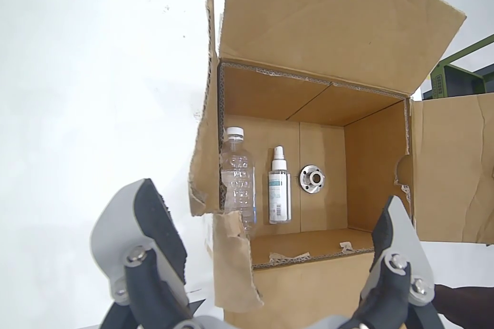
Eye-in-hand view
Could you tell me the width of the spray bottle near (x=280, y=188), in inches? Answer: 1.6in.
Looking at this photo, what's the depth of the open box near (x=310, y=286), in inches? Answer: 10.4in.
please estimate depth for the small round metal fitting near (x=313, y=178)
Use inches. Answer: 18.1in.
